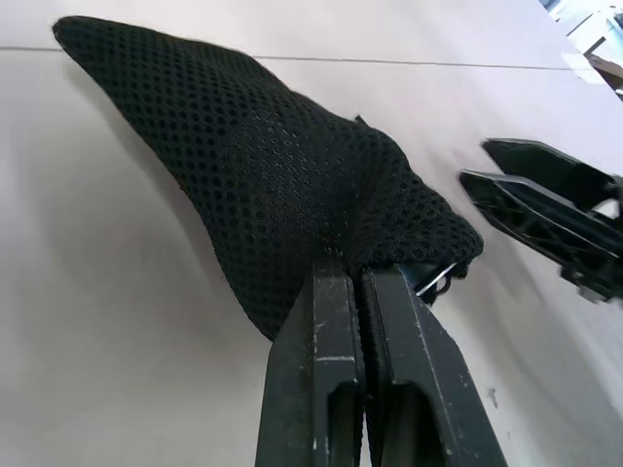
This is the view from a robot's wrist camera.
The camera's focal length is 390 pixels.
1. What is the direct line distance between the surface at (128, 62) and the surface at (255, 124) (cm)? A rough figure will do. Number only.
5
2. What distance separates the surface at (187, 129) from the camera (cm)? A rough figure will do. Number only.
12
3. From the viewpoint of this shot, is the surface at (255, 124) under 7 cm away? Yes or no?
no
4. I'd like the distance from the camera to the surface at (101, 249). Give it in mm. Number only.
118
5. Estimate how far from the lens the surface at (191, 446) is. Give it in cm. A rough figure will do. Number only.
10
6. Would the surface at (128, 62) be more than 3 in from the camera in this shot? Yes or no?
yes
